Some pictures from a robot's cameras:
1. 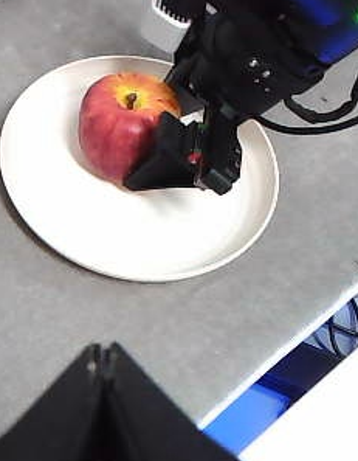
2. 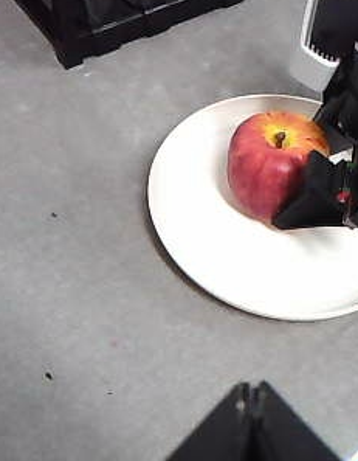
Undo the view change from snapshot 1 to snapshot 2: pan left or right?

right

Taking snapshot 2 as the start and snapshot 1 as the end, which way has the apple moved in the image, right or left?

left

